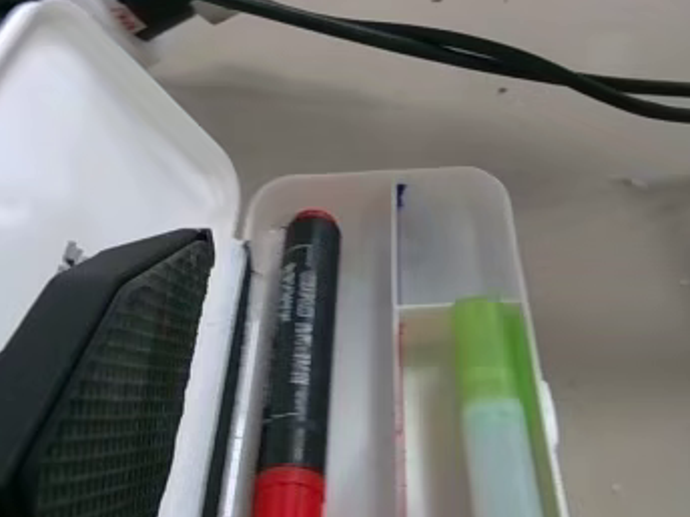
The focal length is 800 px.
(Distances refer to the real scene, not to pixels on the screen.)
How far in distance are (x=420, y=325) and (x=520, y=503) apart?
0.063 meters

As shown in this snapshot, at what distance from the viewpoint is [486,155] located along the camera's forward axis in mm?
284

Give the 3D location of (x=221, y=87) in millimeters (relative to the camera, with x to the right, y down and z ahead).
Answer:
(-50, -71, 326)

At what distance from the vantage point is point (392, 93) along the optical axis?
31.4 cm

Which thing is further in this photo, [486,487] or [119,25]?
[119,25]

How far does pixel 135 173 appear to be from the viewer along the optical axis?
0.229m

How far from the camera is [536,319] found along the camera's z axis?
233 millimetres

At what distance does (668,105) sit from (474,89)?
0.077m

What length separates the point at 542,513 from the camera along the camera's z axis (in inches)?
6.97

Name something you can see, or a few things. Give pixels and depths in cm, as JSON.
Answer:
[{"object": "green highlighter", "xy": [498, 465], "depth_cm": 18.2}, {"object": "red marker", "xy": [291, 427], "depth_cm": 19.9}]

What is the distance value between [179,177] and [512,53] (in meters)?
0.135

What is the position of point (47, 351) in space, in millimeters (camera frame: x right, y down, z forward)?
(-25, 8, 71)

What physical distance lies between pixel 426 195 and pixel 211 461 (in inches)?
4.36

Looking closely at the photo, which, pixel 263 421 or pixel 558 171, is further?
pixel 558 171

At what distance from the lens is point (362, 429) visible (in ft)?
0.696

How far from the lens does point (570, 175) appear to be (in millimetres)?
273

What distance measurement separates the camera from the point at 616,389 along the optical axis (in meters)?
0.213

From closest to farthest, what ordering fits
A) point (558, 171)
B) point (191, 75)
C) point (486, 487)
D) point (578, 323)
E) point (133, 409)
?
point (133, 409), point (486, 487), point (578, 323), point (558, 171), point (191, 75)
